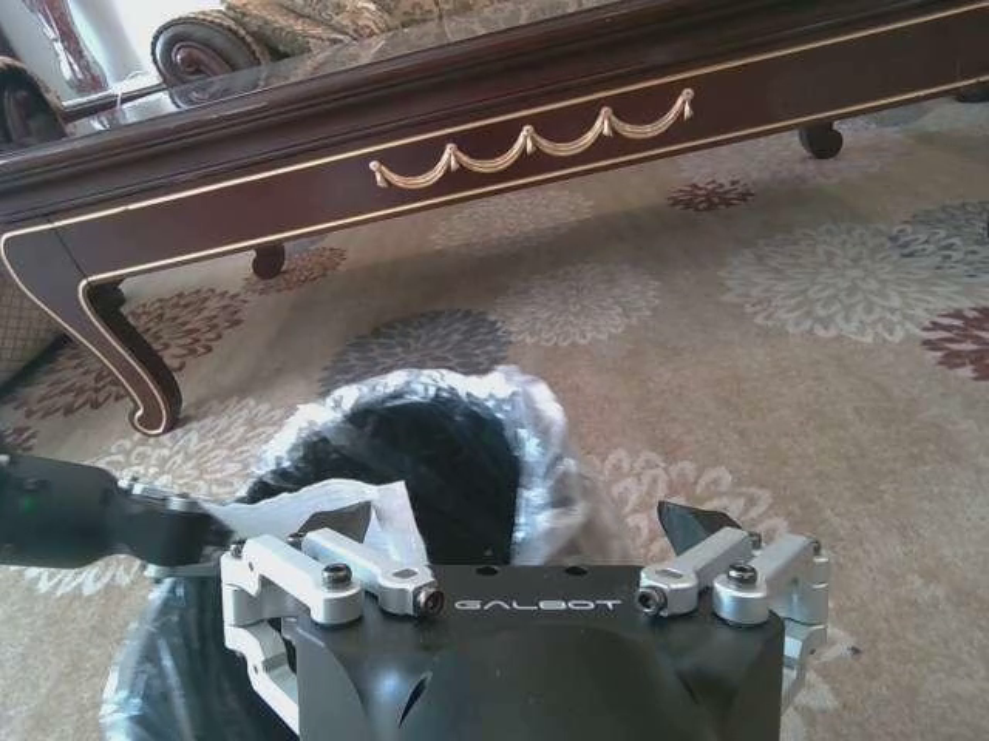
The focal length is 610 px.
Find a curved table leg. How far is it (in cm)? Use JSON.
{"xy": [42, 269], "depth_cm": 94.7}
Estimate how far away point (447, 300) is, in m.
1.350
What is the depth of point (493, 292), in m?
1.330
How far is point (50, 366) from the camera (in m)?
1.528
